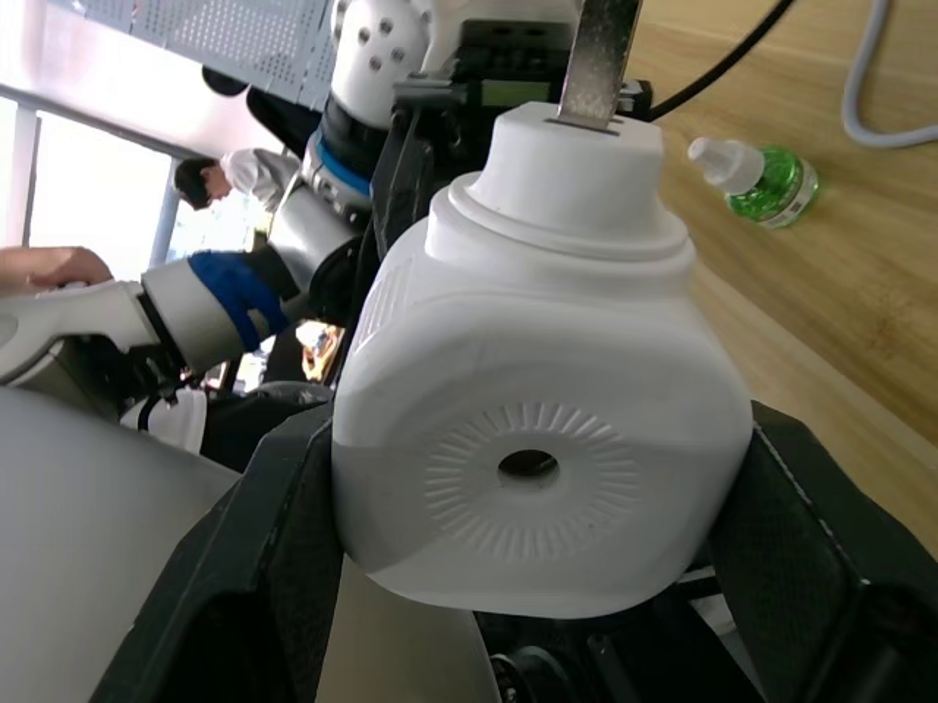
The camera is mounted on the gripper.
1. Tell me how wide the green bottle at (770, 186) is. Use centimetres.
I'd put it at 4.1 centimetres.
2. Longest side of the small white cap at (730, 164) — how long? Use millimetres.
That's around 46 millimetres.
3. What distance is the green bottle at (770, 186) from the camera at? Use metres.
It's about 0.339 metres away.
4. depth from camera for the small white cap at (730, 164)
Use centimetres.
The small white cap at (730, 164) sits about 32.8 centimetres away.
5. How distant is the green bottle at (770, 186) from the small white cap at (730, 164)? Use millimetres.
I'd say 32 millimetres.
